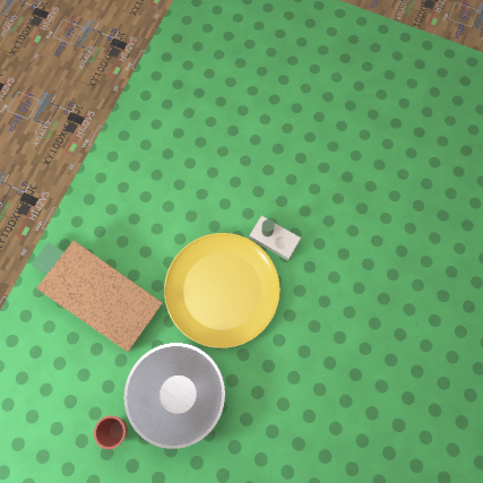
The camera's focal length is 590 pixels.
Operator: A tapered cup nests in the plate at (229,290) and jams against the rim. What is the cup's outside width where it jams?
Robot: 19.2 cm
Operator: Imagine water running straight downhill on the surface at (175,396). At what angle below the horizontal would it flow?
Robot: 0 deg
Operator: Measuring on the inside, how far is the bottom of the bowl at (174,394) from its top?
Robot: 4.9 cm
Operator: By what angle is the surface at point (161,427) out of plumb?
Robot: 44 deg
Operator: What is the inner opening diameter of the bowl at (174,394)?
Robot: 14.7 cm
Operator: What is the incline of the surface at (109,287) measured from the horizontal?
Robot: 12 deg
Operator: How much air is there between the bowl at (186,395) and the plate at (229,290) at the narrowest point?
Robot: 2.8 cm
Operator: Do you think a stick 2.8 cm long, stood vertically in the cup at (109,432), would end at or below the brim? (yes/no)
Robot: yes
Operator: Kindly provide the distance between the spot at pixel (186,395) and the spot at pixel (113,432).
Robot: 12.8 cm
